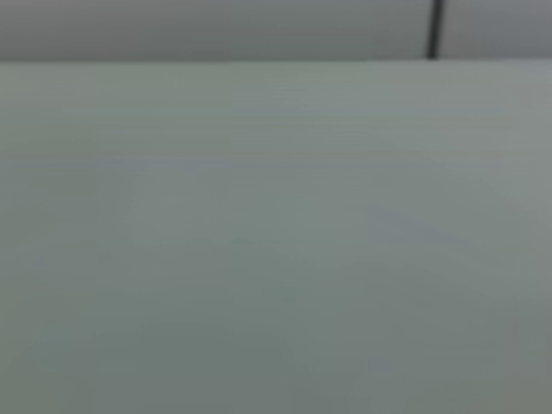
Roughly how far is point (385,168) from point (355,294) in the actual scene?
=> 51 mm
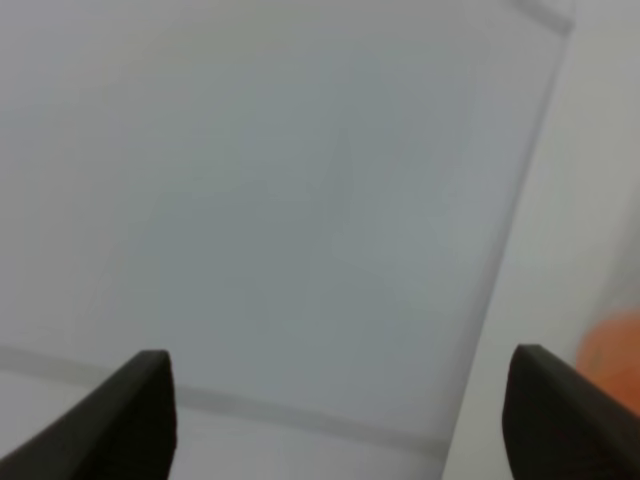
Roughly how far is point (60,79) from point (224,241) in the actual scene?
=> 157 mm
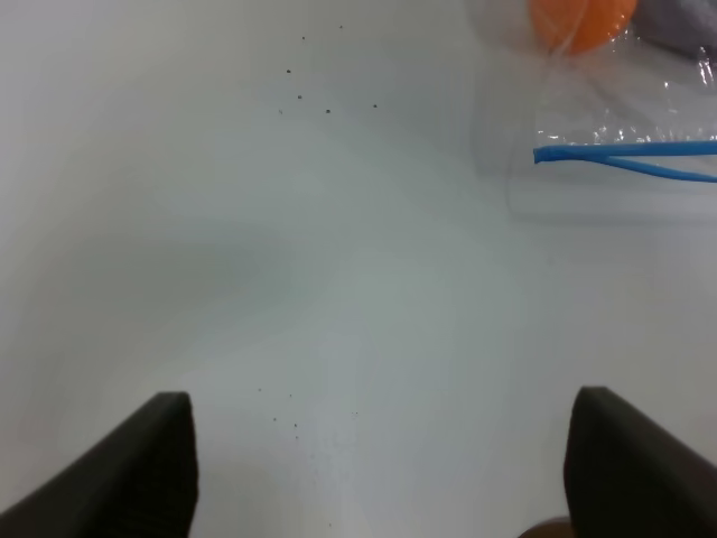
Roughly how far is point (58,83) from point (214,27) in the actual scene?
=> 116 mm
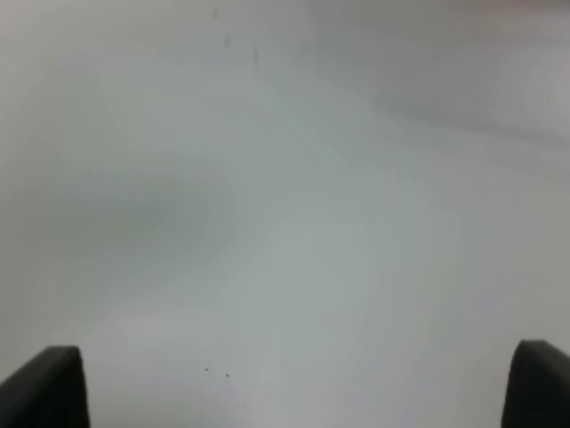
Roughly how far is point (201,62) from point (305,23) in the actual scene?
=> 79 mm
